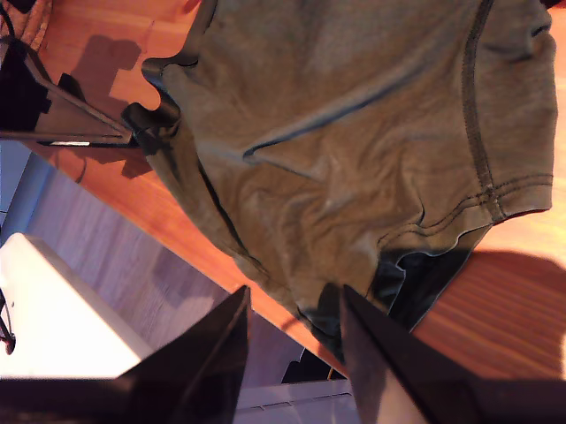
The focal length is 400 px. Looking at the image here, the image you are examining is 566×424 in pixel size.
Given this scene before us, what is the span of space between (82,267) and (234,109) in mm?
1681

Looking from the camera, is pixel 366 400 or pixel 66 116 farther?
pixel 66 116

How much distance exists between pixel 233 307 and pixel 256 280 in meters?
0.154

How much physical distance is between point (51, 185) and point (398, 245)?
2.196m

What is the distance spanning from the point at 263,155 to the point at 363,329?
19.3cm

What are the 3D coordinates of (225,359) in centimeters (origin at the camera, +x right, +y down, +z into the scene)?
(-1.5, 3.6, 9.8)

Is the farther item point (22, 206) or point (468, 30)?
point (22, 206)

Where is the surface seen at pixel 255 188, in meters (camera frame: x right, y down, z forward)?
(-0.023, -0.017, 0.281)

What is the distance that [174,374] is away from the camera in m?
0.079

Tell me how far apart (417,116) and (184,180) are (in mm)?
186

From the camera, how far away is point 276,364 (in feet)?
3.452

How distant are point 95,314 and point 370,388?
317 millimetres

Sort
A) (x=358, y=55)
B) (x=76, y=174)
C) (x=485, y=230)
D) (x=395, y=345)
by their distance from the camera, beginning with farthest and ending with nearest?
(x=76, y=174) → (x=358, y=55) → (x=485, y=230) → (x=395, y=345)

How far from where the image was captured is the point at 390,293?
0.215 m

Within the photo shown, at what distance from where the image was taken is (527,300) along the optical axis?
0.181m

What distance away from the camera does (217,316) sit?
0.106 metres

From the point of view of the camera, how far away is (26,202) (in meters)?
1.995

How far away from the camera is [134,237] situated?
1575mm

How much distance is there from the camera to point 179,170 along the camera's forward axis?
0.328 meters

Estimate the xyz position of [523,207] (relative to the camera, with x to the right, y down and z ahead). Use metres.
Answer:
(0.107, -0.002, 0.184)

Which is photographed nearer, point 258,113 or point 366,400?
point 366,400

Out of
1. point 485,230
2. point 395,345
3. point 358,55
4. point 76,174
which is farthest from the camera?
point 76,174

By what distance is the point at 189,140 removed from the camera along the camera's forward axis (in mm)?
330
